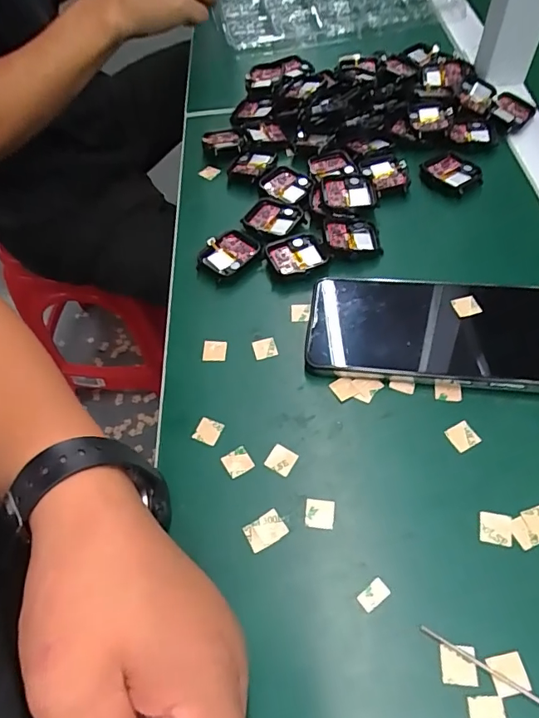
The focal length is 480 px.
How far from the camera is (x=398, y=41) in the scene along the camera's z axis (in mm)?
578

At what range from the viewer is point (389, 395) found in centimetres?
30.4

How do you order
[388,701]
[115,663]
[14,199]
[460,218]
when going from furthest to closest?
1. [14,199]
2. [460,218]
3. [388,701]
4. [115,663]

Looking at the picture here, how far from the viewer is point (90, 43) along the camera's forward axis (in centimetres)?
60.2

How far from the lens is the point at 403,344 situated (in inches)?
12.22

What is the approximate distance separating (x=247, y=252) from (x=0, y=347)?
0.183 m

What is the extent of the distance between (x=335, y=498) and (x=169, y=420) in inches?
4.46

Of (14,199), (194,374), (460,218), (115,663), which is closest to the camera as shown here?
(115,663)

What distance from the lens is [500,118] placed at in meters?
0.439

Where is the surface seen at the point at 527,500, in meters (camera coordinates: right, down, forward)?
(0.140, 0.076, 0.262)

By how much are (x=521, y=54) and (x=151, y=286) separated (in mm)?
531

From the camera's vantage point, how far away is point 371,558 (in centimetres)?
25.2

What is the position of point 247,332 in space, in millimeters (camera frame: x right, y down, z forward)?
(-15, -19, 337)

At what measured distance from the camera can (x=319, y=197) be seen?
0.390 metres

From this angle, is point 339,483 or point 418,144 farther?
point 418,144

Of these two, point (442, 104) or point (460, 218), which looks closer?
point (460, 218)

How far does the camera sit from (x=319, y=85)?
476 millimetres

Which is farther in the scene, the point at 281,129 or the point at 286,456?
the point at 281,129

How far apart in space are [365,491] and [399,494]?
0.019 meters

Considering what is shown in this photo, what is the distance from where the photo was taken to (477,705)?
215 millimetres

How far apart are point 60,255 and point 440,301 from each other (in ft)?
1.905

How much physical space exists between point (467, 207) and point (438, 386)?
0.182 metres

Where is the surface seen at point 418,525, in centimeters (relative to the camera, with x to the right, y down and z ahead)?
(8.0, 8.9, 26.0)
